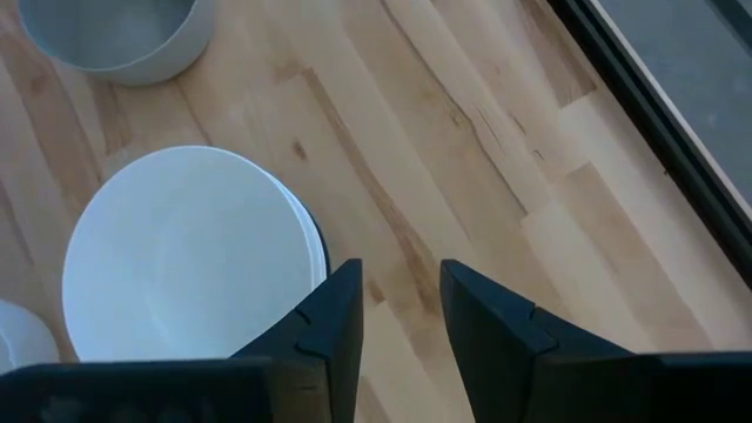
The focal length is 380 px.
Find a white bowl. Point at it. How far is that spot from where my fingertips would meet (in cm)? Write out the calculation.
Where the fingertips would meet: pixel (412, 274), depth ~ 10.9 cm
White bowl: pixel (183, 215), depth ~ 25.0 cm
Forward = object depth - fingertip depth = 25.0 - 10.9 = 14.1 cm
Right of the fingertips ~ -13.6 cm
Down from the fingertips ~ -1.4 cm
Distance = sqrt(forward**2 + right**2 + down**2) = sqrt(14.1**2 + (-13.6)**2 + (-1.4)**2) = 19.6 cm
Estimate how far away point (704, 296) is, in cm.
32.2
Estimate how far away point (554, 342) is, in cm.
6.2
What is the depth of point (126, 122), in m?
0.364
